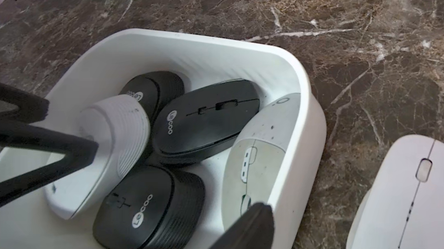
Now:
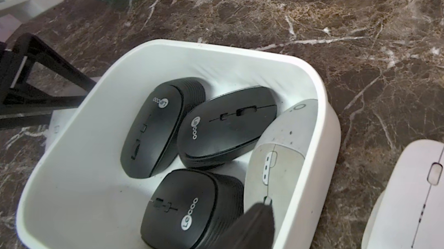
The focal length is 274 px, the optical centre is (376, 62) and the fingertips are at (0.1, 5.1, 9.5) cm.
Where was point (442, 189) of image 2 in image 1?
[432, 187]
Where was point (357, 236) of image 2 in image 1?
[342, 236]
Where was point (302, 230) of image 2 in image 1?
[283, 230]
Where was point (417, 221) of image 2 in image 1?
[404, 220]
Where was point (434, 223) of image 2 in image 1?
[423, 222]
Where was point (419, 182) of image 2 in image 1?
[408, 179]
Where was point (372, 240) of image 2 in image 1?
[358, 240]
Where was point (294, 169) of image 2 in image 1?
[274, 166]
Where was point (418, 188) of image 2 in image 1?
[406, 185]
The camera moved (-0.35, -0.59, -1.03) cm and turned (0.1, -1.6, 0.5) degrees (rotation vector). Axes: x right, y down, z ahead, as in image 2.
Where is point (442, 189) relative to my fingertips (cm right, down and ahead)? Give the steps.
Same point in image 1: (432, 187)
Lens distortion: small
Corrected for the turn = (432, 187) rotated by (-0.1, 1.6, -0.5) degrees = (441, 188)
Parallax in x = 441 − 442 = -1 px, too small to triangulate
Depth by eye ≈ 18.0 cm
Right of the camera ≈ 4.4 cm
Down from the camera ≈ 7.8 cm
Offset = (right, down, depth) − fingertips = (4.4, 7.8, 18.0) − (0.1, 5.1, 9.5) = (4.3, 2.7, 8.5) cm
Would the fingertips close on that exact spot? no
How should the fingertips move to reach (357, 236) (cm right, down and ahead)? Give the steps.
Same point in image 1: (342, 236)
Lens distortion: small
Corrected for the turn = (342, 236) rotated by (-0.1, 1.6, -0.5) degrees = (351, 236)
Parallax in x = 351 − 357 = -6 px, too small to triangulate
Depth by eye ≈ 20.5 cm
Right of the camera ≈ -1.4 cm
Down from the camera ≈ 12.2 cm
Offset = (right, down, depth) − fingertips = (-1.4, 12.2, 20.5) − (0.1, 5.1, 9.5) = (-1.5, 7.1, 11.0) cm
Would the fingertips close on that exact spot? no
